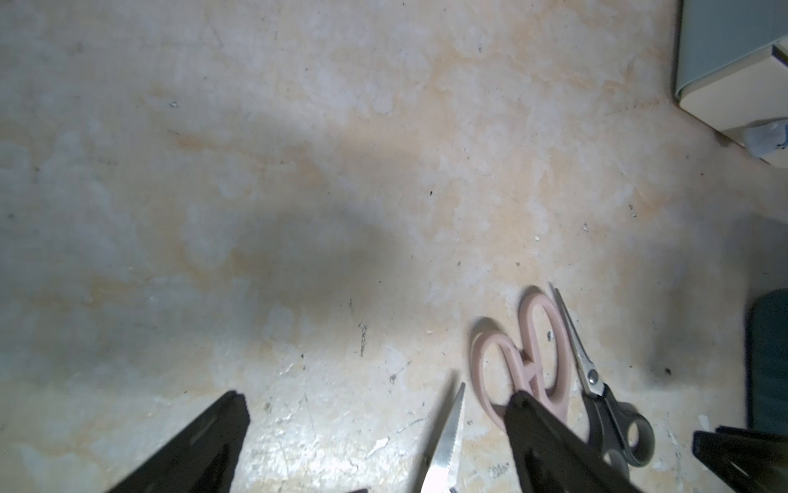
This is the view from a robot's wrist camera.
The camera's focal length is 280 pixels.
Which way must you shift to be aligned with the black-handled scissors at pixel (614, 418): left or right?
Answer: right
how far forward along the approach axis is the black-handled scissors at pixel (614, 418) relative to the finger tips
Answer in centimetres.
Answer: 5.6
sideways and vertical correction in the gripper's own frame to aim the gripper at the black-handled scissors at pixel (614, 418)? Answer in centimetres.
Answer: 15.8 right / 9.6 down
